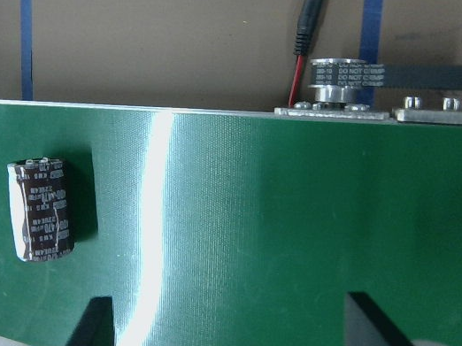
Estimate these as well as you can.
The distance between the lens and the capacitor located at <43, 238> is 22 cm.
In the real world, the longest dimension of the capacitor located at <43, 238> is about 6 cm.
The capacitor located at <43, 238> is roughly 3 cm across.
